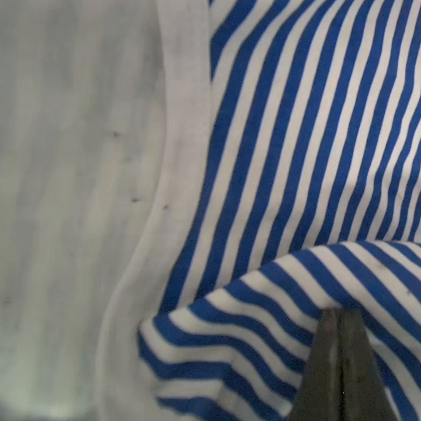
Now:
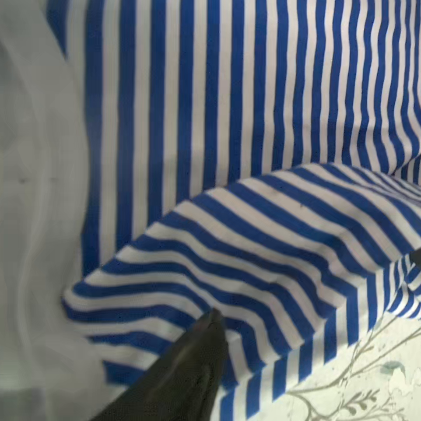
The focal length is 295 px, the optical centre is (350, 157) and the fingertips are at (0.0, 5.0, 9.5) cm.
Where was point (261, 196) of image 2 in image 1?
[366, 268]
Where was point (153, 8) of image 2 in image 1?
[297, 50]
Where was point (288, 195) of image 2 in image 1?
[395, 275]
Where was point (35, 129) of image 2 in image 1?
[162, 151]
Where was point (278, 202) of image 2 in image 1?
[384, 280]
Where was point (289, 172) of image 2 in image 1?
[392, 246]
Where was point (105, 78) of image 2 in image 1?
[237, 110]
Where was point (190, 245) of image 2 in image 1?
[281, 304]
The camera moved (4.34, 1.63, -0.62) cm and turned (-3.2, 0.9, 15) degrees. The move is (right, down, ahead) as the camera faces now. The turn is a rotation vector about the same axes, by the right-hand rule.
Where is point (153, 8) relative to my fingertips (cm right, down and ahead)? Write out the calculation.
In image 1: (297, 50)
Lens distortion: small
Corrected for the turn = (297, 50) rotated by (3.2, -0.9, -15) degrees = (262, 49)
Shift in x = 262 - 153 = 109 px
Pixels from centre = 262 - 350 = -88 px
Depth = (focal length * move right - pixels from centre * move ahead) / shift = (295 * 4.34 - (-88) * (-0.62)) / 109 = (1280.3 - 54.56) / 109 = 1225.74 / 109 = 11.2 cm
Right of the camera ~ -7.4 cm
Down from the camera ~ -5.4 cm
From the fingertips = (right, down, depth) - fingertips = (-7.4, -5.4, 11.2) - (0.0, 5.0, 9.5) = (-7.4, -10.4, 1.7) cm
Between the fingers? no
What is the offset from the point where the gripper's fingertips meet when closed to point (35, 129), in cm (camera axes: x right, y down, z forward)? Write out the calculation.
In image 1: (162, 151)
Lens distortion: small
Corrected for the turn = (162, 151) rotated by (3.2, -0.9, -15) degrees = (159, 184)
Shift in x = 159 - 35 = 124 px
Pixels from centre = 159 - 350 = -191 px
Depth = (focal length * move right - pixels from centre * move ahead) / shift = (295 * 4.34 - (-191) * (-0.62)) / 124 = (1280.3 - 118.42) / 124 = 1161.88 / 124 = 9.4 cm
Right of the camera = (x - centre x) * depth / focal length = (35 - 350) * 9.4 / 295 = -10.0 cm
Down from the camera = (y - centre y) * depth / focal length = (129 - 157) * 9.4 / 295 = -0.9 cm
From the fingertips = (right, down, depth) - fingertips = (-10.0, -0.9, 9.4) - (0.0, 5.0, 9.5) = (-10.0, -5.9, -0.1) cm
Between the fingers? no
